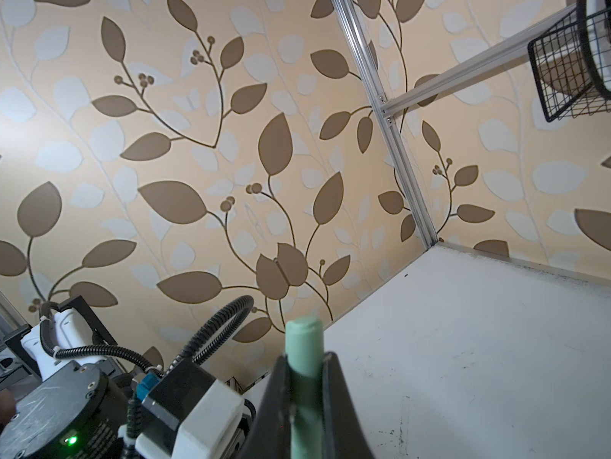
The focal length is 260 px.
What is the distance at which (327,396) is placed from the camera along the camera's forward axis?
7.0cm

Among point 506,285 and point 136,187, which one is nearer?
point 506,285

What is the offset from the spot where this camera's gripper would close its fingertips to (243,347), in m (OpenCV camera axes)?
(-0.175, 0.264, 0.638)

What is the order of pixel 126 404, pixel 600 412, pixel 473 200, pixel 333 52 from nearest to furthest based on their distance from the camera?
1. pixel 126 404
2. pixel 600 412
3. pixel 473 200
4. pixel 333 52

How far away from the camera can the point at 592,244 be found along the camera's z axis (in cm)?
46.9

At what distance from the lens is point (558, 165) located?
453 mm

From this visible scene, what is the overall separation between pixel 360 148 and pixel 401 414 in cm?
61.3

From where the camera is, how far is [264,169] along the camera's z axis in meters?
0.689

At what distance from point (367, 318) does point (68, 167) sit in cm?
77.4

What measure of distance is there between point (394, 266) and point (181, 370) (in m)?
0.799

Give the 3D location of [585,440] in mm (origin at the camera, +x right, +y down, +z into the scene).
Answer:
(334, 236, 312)

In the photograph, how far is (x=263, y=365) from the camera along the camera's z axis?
29.89 inches

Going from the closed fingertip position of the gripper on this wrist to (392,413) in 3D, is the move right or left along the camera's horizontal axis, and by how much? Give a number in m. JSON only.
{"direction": "right", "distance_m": 0.150}

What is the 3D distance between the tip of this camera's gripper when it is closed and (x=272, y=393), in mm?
22

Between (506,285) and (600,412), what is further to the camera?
(506,285)

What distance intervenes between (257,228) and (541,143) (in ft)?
2.044

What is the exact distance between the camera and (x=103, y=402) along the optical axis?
0.177 m

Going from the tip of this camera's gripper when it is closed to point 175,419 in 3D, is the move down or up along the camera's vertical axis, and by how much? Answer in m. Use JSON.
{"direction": "down", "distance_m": 0.041}

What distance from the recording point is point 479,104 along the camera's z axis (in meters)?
0.520

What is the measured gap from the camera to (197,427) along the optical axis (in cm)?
13.1

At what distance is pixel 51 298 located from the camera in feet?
1.915

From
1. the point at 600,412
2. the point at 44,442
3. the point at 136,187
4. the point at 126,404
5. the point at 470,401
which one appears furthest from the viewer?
the point at 136,187

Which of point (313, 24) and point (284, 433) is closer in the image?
point (284, 433)

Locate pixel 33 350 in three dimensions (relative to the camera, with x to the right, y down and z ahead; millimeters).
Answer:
(-353, 147, 337)

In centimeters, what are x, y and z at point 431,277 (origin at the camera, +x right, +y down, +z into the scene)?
(33.8, 11.9, 69.0)

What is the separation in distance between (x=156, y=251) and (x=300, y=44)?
625 millimetres

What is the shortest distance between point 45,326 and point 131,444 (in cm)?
31.5
